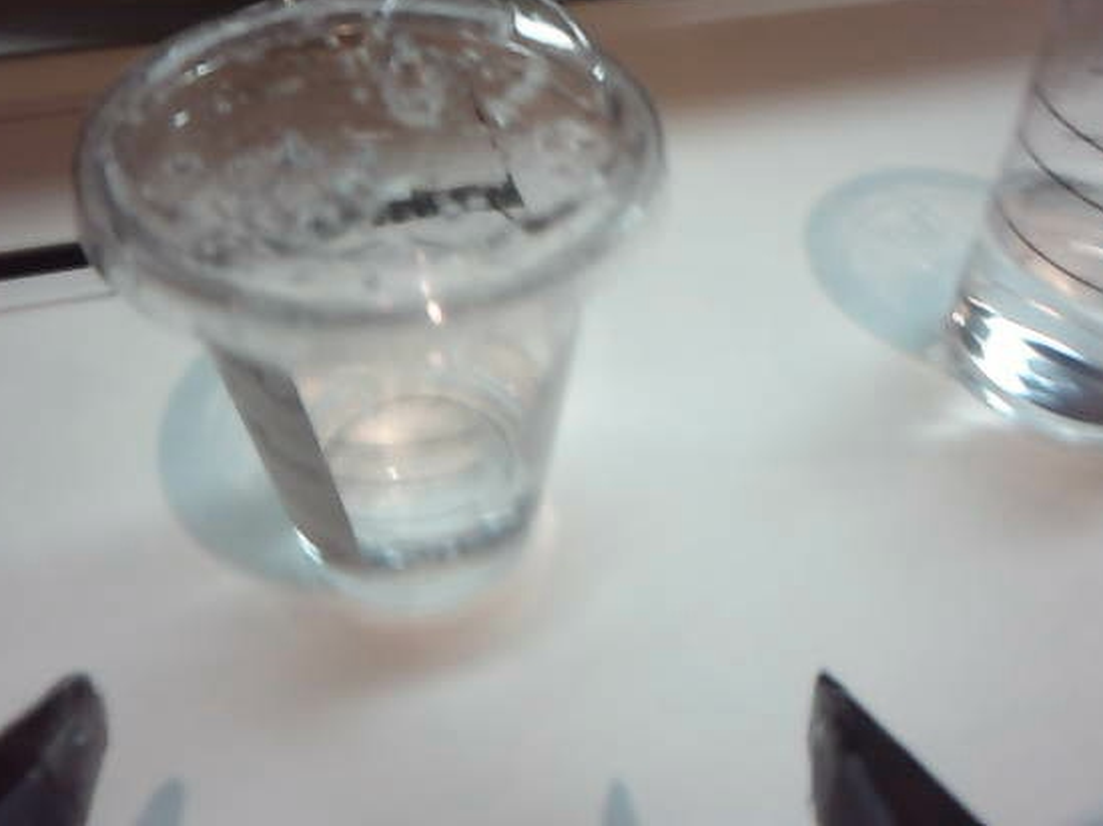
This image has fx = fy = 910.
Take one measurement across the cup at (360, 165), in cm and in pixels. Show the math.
Physical span ~ 12.8 cm
Opposite edges: (256, 7), (551, 453)
Span in pixels = sqrt((551 - 256)**2 + (453 - 7)**2) = 535 px
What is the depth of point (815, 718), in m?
0.196
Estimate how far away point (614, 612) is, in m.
0.211
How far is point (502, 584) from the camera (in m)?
0.215
